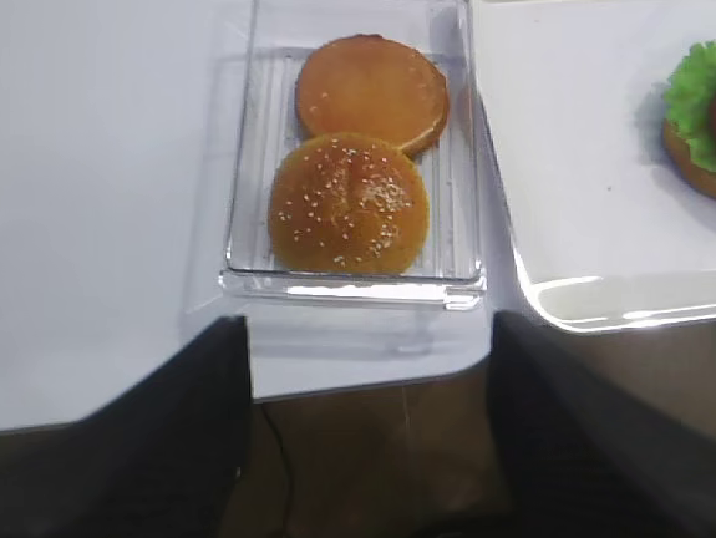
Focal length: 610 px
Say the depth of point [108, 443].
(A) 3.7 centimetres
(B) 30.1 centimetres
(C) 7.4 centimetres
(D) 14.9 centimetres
(C)
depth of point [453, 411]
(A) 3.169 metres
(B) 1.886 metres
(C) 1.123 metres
(C)
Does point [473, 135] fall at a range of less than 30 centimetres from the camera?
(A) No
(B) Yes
(A)
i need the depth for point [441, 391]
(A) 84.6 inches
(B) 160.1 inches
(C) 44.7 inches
(C)
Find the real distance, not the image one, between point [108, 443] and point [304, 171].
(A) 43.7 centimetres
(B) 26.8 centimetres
(B)
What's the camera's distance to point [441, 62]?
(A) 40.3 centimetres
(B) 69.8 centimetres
(A)
